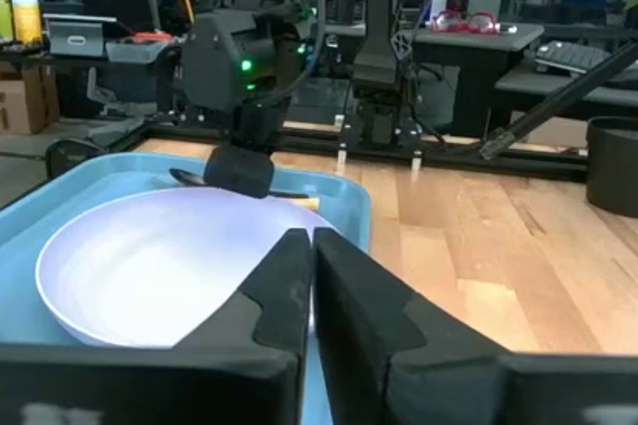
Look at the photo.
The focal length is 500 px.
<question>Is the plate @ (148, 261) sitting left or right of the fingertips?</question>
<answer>left</answer>
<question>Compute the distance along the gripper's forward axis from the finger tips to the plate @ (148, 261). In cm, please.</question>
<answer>roughly 30.1 cm</answer>
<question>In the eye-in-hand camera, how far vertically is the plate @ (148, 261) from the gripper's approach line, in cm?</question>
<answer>18.4 cm down</answer>
